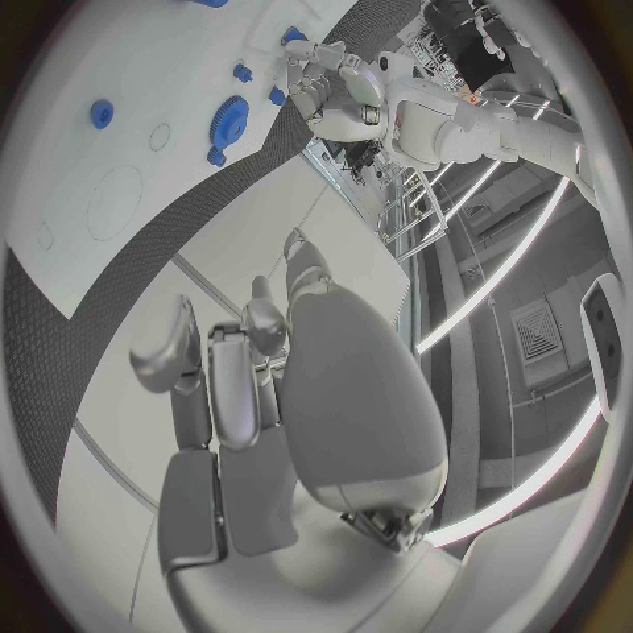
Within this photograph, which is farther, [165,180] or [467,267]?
[467,267]

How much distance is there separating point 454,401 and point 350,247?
1.96 metres

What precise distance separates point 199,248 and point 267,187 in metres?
0.48

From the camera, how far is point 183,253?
76.0 cm

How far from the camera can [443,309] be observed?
236.2cm

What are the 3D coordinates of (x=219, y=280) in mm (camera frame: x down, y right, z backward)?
(-152, -472, -849)

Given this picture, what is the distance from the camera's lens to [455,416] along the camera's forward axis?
1.56 m

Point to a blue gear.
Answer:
[231, 123]

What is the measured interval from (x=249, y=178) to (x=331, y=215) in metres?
0.86

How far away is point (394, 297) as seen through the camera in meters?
1.41

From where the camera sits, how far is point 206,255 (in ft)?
2.68

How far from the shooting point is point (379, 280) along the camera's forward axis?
52.35 inches

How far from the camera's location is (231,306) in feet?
2.82

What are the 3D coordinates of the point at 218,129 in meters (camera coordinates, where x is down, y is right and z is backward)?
(-0.168, -0.103, -0.141)

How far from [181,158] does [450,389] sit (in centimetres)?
266.0

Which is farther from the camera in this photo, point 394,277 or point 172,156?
point 394,277

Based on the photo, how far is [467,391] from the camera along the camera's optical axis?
1579mm

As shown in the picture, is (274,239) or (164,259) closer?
(164,259)
